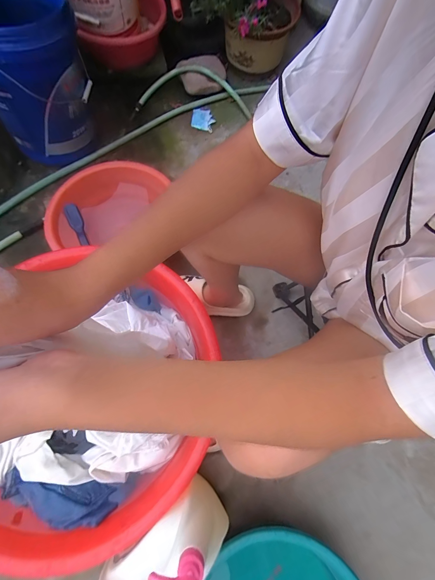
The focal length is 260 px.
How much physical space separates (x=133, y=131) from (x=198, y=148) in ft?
0.805

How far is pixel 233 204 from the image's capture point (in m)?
0.276

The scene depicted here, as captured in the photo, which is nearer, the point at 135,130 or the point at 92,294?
the point at 92,294

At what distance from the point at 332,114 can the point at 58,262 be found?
60.3 centimetres

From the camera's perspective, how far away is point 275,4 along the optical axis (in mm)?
916

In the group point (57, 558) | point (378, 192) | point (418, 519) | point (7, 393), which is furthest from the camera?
point (418, 519)

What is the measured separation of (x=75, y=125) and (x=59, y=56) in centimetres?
19.1

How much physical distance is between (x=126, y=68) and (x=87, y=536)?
1356 millimetres

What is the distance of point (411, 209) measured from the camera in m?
0.216

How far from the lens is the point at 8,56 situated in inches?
23.31

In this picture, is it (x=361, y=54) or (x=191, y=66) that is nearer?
(x=361, y=54)

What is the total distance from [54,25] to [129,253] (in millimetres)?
785

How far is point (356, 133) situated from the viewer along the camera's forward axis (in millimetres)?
225

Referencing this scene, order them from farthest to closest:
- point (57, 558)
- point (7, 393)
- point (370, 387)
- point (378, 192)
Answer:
point (57, 558) > point (378, 192) > point (370, 387) > point (7, 393)

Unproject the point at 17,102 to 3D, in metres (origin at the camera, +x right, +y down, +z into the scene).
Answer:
(-0.532, -0.499, 0.690)

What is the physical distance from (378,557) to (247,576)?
30.5 centimetres

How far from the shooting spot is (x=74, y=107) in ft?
2.524

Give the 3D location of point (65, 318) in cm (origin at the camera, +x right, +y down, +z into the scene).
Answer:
(-10.1, 1.9, 17.2)

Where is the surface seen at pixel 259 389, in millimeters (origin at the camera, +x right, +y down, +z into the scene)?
(30, 71, 185)

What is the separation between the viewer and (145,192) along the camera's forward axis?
0.843 meters

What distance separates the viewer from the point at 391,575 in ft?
1.864

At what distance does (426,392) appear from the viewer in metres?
0.163
